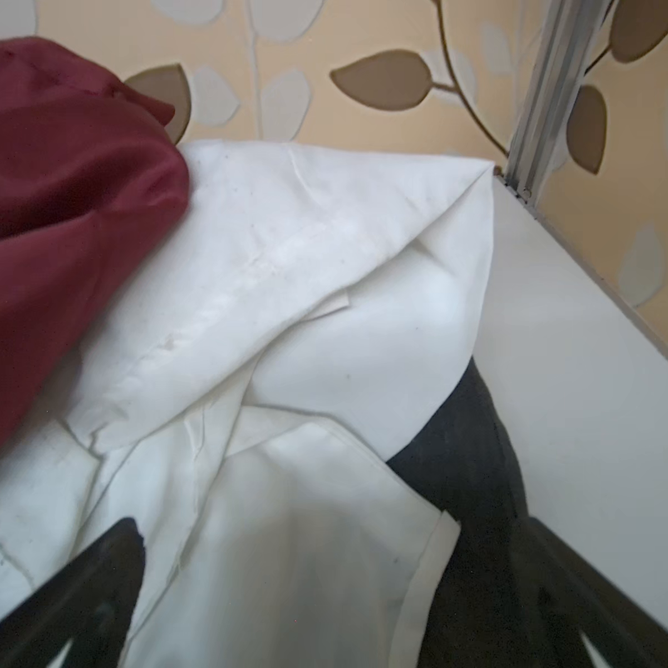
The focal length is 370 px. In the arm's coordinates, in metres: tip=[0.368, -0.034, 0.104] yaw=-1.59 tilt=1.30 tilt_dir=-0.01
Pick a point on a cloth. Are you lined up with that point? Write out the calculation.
Cloth: at (324, 246)
Going straight down, the gripper lands at: (324, 610)
Offset right in the picture ≈ 0.003 m
Offset up in the picture ≈ 0.099 m
Picture right, in the arm's axes = (cos(yaw), sin(yaw)) = (cos(-1.59), sin(-1.59)) = (-0.019, -1.000)
Picture up, in the arm's axes = (-sin(yaw), cos(yaw)) = (1.000, -0.019)
Move = offset right × picture right + offset up × picture up = 0.003 × (-0.019, -1.000) + 0.099 × (1.000, -0.019) = (0.099, -0.005) m
Goal = tip + move = (0.368, -0.034) + (0.099, -0.005) = (0.467, -0.039) m
Distance to move = √(0.099² + (-0.005)²) = 0.099 m
Lined up (within 0.02 m)? 0.099 ≥ 0.02, so no
